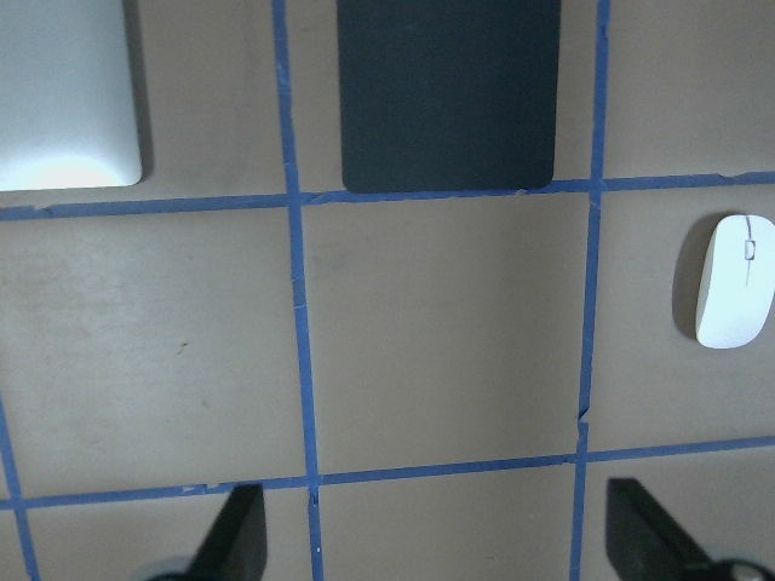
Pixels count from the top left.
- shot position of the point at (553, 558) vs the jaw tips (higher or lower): lower
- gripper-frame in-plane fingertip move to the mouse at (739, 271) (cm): right: 26.4; up: 4.1
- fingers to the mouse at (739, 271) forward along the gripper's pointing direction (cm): 29.3
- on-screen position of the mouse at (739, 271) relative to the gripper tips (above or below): above
